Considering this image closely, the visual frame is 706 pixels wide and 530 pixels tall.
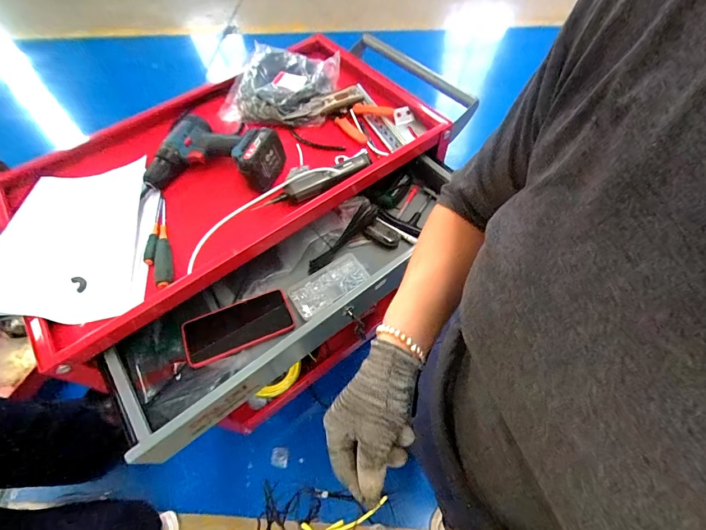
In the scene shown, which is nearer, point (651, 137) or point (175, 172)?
point (651, 137)

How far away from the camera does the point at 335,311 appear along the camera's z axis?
1.645ft

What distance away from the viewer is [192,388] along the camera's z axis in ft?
1.61

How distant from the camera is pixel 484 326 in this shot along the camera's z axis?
20.3 cm

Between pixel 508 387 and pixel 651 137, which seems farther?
pixel 508 387

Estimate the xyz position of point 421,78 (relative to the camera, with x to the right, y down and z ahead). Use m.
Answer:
(0.244, -0.666, 1.246)

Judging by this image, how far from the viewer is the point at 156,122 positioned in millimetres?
766

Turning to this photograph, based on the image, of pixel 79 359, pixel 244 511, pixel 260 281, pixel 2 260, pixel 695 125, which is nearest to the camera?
pixel 695 125

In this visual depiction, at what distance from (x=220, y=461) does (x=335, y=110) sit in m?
1.16

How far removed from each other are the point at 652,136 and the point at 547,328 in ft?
0.32

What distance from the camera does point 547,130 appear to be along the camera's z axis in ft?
0.72

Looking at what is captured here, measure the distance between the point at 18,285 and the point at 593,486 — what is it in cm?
98.3

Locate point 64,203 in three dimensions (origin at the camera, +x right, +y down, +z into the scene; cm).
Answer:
(-55.7, -11.9, 67.3)

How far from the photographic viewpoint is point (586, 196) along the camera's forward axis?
178 millimetres

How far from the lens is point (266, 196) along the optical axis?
589mm

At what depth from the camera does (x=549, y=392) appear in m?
0.17

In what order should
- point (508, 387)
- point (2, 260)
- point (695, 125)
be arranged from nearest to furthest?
1. point (695, 125)
2. point (508, 387)
3. point (2, 260)

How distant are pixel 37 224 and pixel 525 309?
0.87 metres

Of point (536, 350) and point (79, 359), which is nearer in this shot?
point (536, 350)

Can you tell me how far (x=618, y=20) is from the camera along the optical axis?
0.18m

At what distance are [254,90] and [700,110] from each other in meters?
0.73

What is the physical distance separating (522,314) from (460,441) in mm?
196

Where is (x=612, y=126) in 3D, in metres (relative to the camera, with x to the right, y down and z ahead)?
(0.129, -0.069, 0.174)
